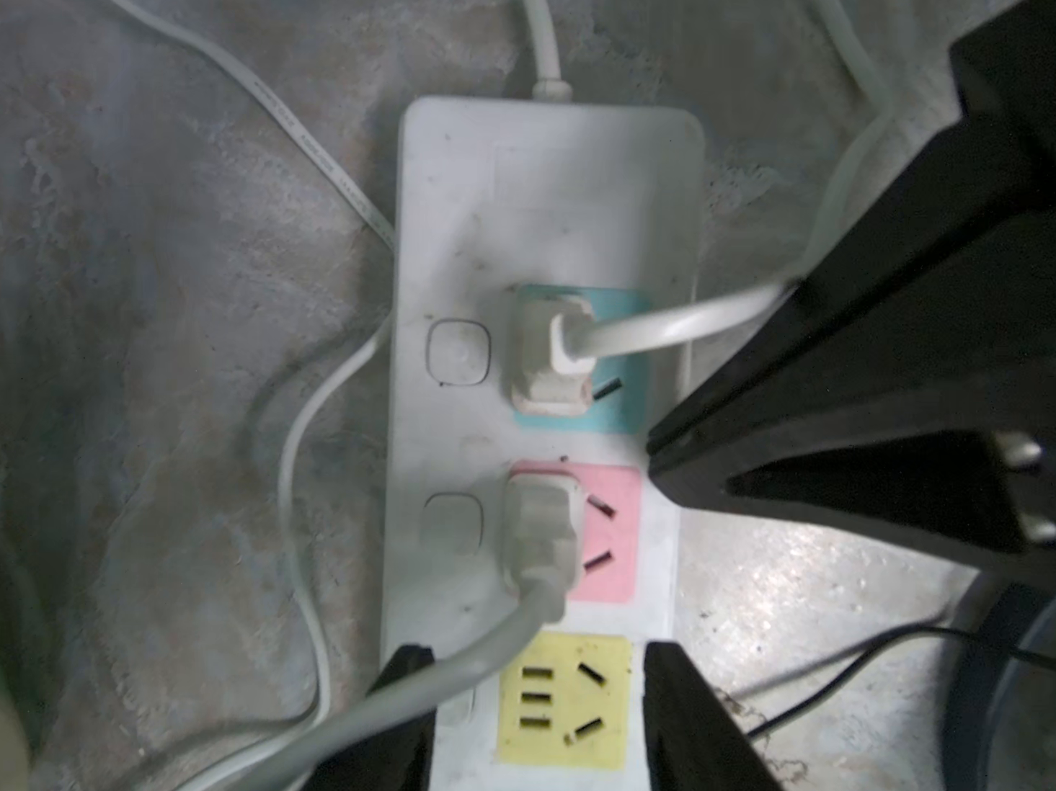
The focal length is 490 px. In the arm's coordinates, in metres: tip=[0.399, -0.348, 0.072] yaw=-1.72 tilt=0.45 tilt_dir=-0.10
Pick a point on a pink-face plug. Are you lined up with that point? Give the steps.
Pink-face plug: pixel (541, 537)
Spot straight below the gripper: (543, 556)
Gap right in the image ≈ 0.000 m
Gap up in the image ≈ 0.019 m
Image right, in the arm's axes = (cos(yaw), sin(yaw)) = (cos(-1.72), sin(-1.72)) = (-0.149, -0.989)
Image up, in the arm's axes = (-sin(yaw), cos(yaw)) = (0.989, -0.149)
Move = gap right · image right + gap up · image up = 0.000 · (-0.149, -0.989) + 0.019 · (0.989, -0.149) = (0.019, -0.003) m
Target = tip + move = (0.399, -0.348) + (0.019, -0.003) = (0.418, -0.351) m
Length of the move = √(0.019² + (-0.003)²) = 0.019 m
Lined up (within 0.02 m)? 0.019 < 0.02, so yes
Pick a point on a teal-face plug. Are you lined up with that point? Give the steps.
Teal-face plug: pixel (548, 356)
Spot straight below the gripper: (543, 556)
Gap right in the image ≈ 0.002 m
Gap up in the image ≈ 0.057 m
Image right, in the arm's axes = (cos(yaw), sin(yaw)) = (cos(-1.72), sin(-1.72)) = (-0.149, -0.989)
Image up, in the arm's axes = (-sin(yaw), cos(yaw)) = (0.989, -0.149)
Move = gap right · image right + gap up · image up = 0.002 · (-0.149, -0.989) + 0.057 · (0.989, -0.149) = (0.056, -0.010) m
Target = tip + move = (0.399, -0.348) + (0.056, -0.010) = (0.455, -0.358) m
Length of the move = √(0.056² + (-0.010)²) = 0.057 m
Lined up (within 0.02 m)? 0.057 ≥ 0.02, so no
